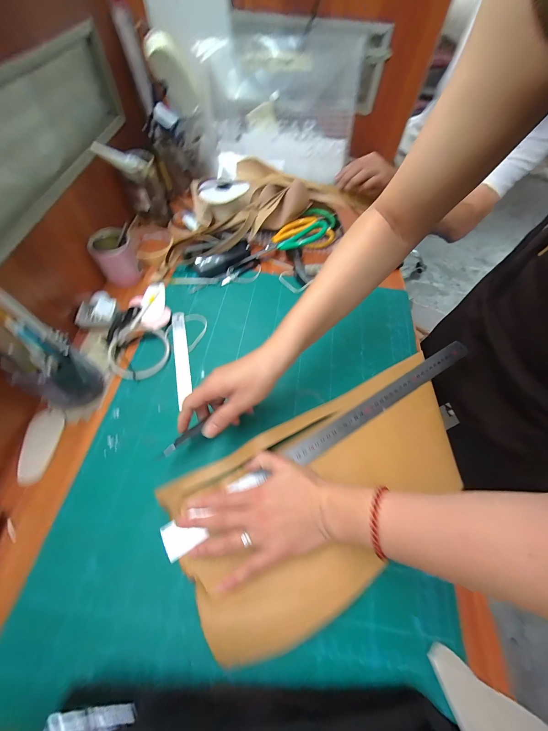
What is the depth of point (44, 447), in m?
0.340
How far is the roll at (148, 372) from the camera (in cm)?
41.0
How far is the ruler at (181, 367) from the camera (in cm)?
41.4
